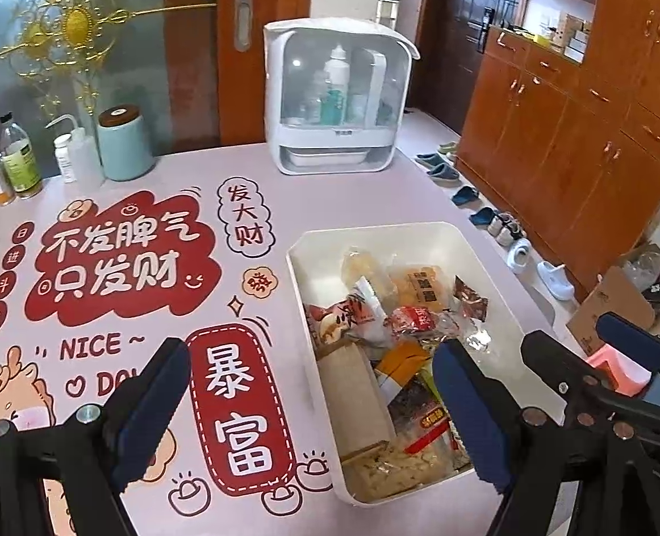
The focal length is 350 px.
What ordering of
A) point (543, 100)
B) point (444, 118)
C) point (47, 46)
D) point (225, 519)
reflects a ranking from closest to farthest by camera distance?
point (225, 519)
point (47, 46)
point (543, 100)
point (444, 118)

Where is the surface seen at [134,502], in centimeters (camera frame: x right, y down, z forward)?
(-19.0, 24.1, 25.3)

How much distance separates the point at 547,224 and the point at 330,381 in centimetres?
185.0

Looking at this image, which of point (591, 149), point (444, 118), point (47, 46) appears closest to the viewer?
point (47, 46)

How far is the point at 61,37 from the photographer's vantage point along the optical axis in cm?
42.5

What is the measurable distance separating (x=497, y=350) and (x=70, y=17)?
3.045 feet

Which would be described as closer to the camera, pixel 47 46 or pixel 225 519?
pixel 225 519

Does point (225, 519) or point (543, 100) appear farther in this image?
point (543, 100)

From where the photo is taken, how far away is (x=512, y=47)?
152.2cm

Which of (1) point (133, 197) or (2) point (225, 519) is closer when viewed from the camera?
(2) point (225, 519)

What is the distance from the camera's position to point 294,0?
0.55m

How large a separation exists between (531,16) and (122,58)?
7.763 feet

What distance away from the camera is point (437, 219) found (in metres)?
0.63

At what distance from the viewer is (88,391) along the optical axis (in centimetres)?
32.2

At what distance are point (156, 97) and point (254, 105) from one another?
22.6 centimetres

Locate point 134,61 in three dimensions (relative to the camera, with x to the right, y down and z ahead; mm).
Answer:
(-404, -430, 551)

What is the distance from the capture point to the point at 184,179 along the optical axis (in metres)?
0.63

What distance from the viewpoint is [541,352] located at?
0.14 meters

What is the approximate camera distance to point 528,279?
1.62 meters

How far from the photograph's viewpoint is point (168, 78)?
2.026 ft

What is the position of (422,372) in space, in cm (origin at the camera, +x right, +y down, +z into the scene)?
(9.8, 11.0, 34.7)

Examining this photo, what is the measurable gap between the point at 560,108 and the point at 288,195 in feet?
5.39

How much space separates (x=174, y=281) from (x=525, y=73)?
2018 millimetres
